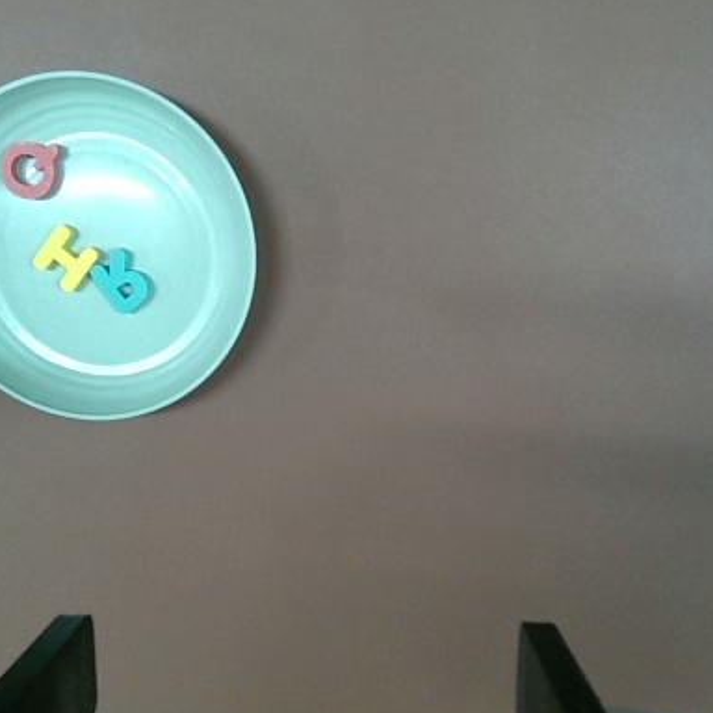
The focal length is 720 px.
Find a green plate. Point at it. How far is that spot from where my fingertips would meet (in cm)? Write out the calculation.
Where the fingertips would meet: at (307, 656), depth ≈ 16.4 cm
Green plate: at (147, 186), depth ≈ 42.3 cm
Ahead = object depth − fingertip depth = 42.3 − 16.4 = 25.9 cm
Right of the fingertips ≈ -11.1 cm
Down from the fingertips ≈ -17.9 cm
Total distance = √(ahead² + right² + down²) = √(25.9² + (-11.1)² + (-17.9)²) = 33.4 cm
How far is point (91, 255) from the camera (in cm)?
42.6
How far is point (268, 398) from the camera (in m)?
0.460
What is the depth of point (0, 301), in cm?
43.8
